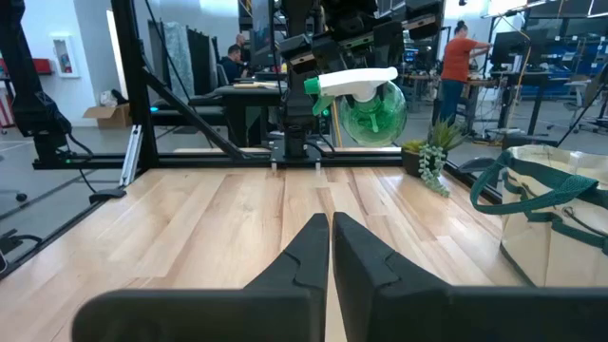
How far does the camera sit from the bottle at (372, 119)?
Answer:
368 mm
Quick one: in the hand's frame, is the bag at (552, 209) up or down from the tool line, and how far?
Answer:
down 80 mm
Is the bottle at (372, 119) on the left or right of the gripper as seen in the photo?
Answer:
right
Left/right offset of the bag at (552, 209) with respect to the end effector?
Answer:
right 232 mm
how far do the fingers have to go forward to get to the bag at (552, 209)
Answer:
167 mm
